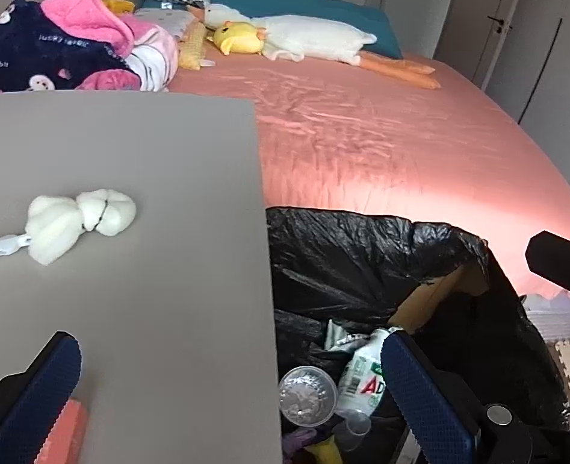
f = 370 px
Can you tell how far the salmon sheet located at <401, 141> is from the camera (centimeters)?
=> 108.2 cm from the camera.
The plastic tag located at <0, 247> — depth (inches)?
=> Estimated at 7.2 in.
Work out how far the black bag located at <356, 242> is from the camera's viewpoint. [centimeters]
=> Maybe 45.3 cm.
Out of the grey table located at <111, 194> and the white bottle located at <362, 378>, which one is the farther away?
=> My answer is the white bottle.
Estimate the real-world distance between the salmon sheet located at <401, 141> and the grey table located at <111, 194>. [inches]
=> Looks like 39.7 in.
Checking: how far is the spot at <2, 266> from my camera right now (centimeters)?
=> Maybe 18.7 cm.
